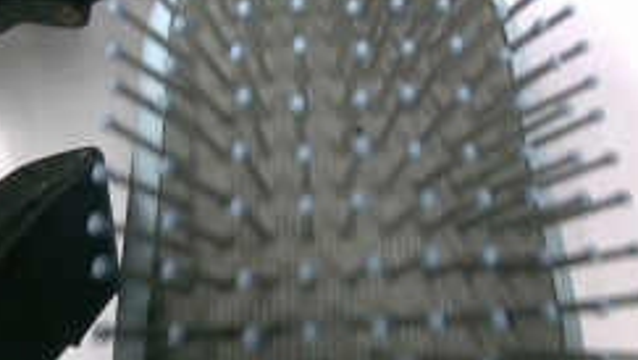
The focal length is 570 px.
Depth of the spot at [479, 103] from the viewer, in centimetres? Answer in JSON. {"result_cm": 8.1}
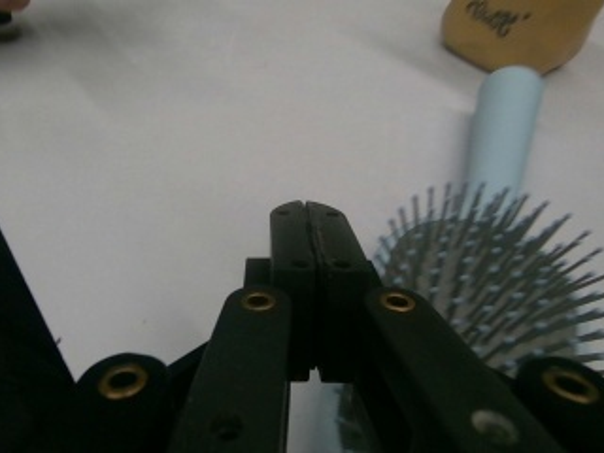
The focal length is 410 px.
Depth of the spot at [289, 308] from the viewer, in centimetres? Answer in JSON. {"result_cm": 7.1}
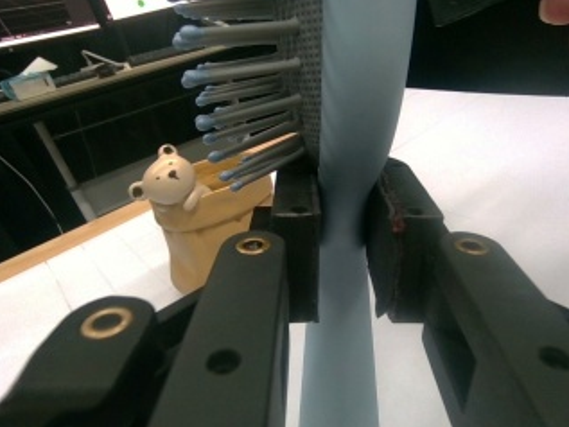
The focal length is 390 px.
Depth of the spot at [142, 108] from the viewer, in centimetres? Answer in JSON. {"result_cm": 167.0}
